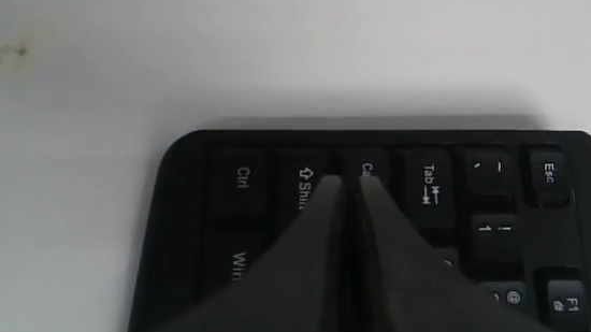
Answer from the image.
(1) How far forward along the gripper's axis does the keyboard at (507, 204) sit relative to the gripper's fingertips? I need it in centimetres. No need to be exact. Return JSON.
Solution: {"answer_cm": 4}
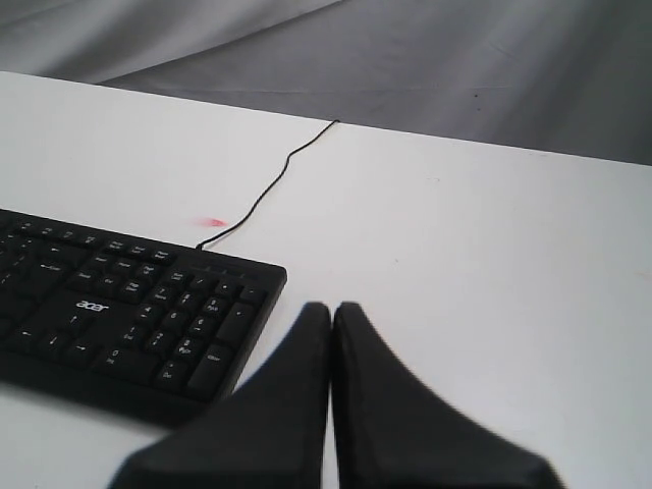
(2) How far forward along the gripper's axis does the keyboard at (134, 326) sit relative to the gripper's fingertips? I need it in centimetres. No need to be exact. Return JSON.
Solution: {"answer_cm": 17}
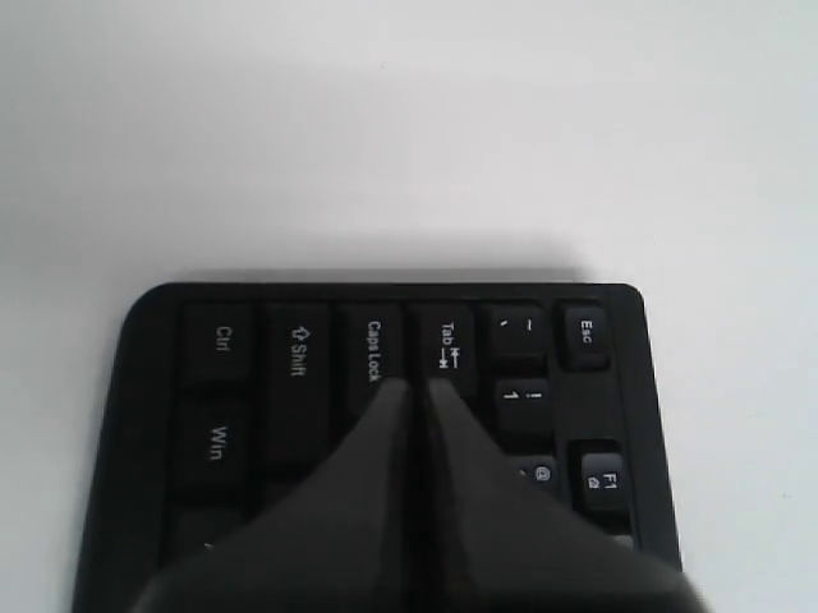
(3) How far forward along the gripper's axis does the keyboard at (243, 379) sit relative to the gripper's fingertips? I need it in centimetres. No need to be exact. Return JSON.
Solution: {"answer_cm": 4}
